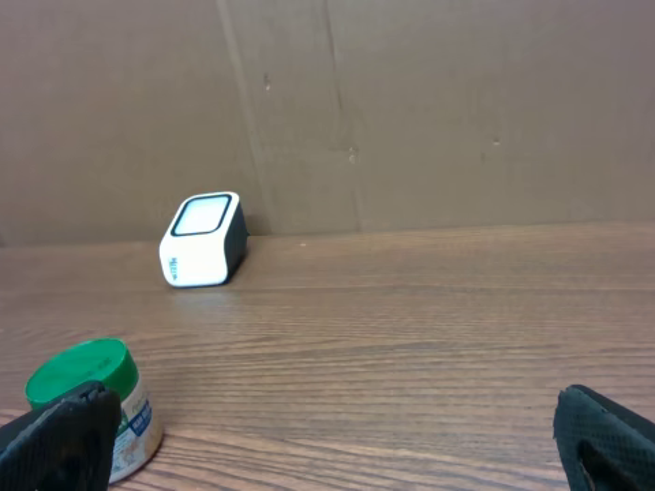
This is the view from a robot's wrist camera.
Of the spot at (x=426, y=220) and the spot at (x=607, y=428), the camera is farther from the spot at (x=426, y=220).
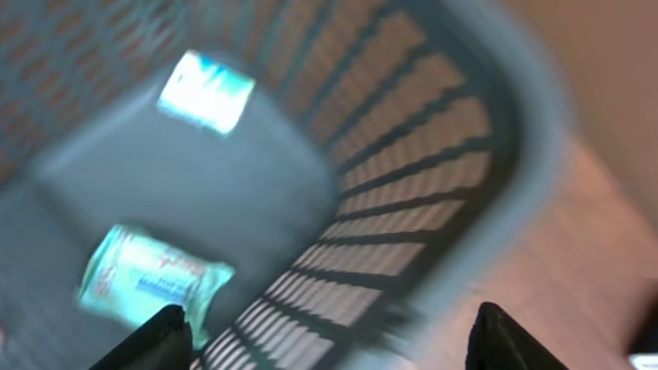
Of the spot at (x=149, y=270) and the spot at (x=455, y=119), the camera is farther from the spot at (x=149, y=270).
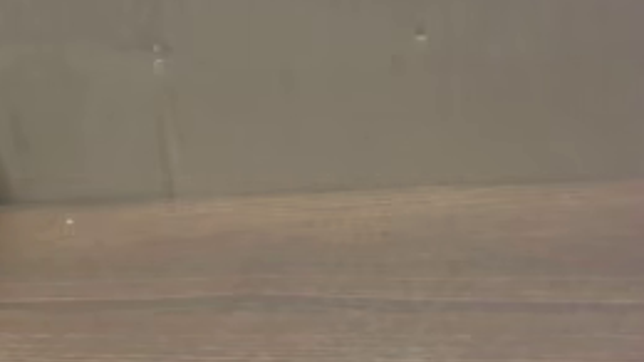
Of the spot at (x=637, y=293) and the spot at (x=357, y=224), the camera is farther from the spot at (x=357, y=224).
